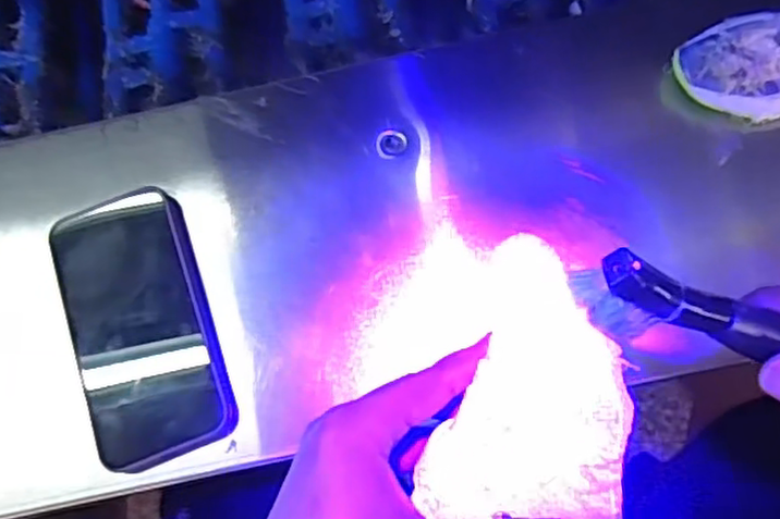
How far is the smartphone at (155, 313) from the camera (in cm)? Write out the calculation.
Edge pixels: (104, 203), (175, 457)
Actual size across the line of sight ~ 16.1 cm
Size in the image = sqrt((175 - 104)**2 + (457 - 203)**2) = 264 px
Focal length ~ 740 px
Distance from the camera = focal length * actual size / size in the image = 740 * 16.1 / 264 = 45.1 cm
